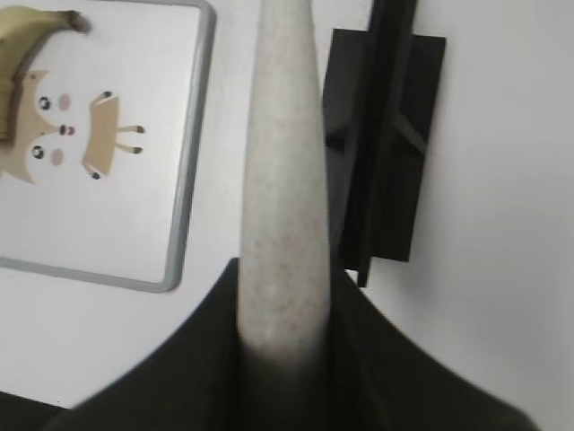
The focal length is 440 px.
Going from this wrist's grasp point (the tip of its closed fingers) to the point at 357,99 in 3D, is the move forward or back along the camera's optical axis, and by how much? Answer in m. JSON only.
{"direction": "forward", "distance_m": 0.074}

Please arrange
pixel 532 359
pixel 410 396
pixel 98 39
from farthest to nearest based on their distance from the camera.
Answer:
pixel 98 39, pixel 532 359, pixel 410 396

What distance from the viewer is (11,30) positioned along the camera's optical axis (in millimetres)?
324

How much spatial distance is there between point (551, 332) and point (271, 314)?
0.295 m

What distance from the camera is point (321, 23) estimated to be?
0.318 metres

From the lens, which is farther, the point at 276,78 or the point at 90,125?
the point at 90,125

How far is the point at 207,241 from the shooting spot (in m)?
0.336

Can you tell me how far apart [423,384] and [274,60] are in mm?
59

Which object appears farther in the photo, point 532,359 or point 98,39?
point 98,39

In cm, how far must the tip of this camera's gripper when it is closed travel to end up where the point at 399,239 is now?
20.4

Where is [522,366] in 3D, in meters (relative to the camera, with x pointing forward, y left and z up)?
(0.301, -0.158, -0.114)

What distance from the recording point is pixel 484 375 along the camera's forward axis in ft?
1.000

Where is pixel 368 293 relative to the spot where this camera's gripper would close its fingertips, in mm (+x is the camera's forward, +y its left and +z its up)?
(196, -58, -42)

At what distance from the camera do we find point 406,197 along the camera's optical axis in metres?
0.308

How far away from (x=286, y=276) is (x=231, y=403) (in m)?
0.024

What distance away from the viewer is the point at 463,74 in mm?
304

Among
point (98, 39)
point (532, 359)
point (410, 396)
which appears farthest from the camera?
point (98, 39)

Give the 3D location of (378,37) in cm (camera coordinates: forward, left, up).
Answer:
(19.4, -3.9, 7.1)

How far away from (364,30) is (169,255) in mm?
218

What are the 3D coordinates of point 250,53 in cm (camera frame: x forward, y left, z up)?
(32.9, 2.8, 10.8)

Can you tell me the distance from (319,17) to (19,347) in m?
0.353

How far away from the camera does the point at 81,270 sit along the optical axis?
0.348 meters

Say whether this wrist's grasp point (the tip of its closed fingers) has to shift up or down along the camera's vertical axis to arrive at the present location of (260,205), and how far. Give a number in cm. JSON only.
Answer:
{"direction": "up", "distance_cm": 2.4}

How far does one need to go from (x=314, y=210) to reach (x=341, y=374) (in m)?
0.029

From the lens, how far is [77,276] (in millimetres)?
350

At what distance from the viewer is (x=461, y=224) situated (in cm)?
30.6

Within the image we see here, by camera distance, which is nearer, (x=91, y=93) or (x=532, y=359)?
(x=532, y=359)
